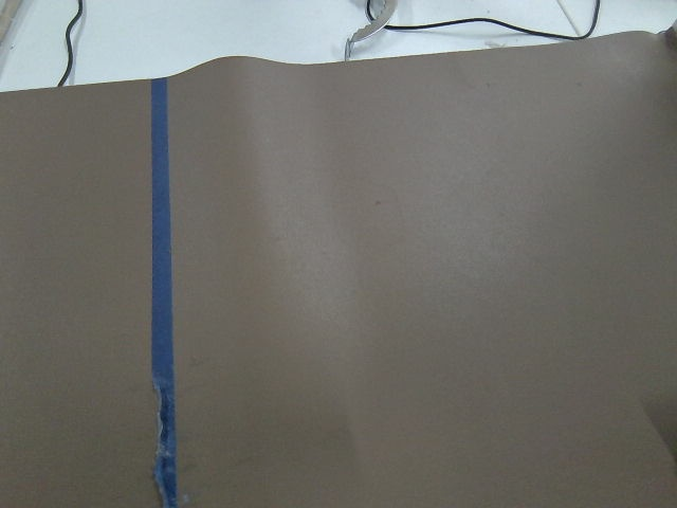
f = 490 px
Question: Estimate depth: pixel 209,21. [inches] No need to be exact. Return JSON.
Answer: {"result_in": 20}

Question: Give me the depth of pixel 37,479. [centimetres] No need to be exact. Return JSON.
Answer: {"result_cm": 21}

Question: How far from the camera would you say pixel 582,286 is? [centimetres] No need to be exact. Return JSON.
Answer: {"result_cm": 26}

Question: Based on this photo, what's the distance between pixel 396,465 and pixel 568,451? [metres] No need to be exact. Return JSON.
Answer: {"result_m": 0.08}

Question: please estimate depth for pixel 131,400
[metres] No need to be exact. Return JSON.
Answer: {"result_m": 0.23}

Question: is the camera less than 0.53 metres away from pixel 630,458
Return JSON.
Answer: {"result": true}

